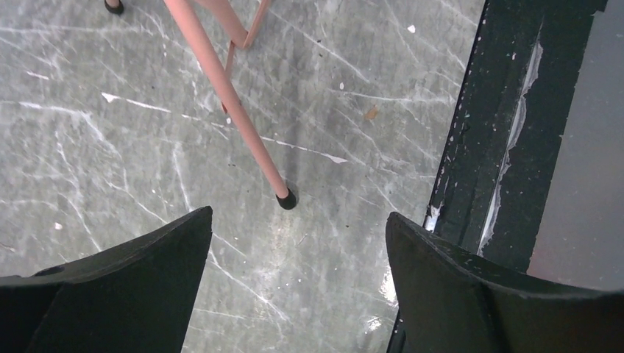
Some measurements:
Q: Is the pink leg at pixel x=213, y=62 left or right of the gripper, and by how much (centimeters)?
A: left: 6.1 cm
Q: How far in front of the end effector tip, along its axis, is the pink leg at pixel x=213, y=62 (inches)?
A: 4.5 in
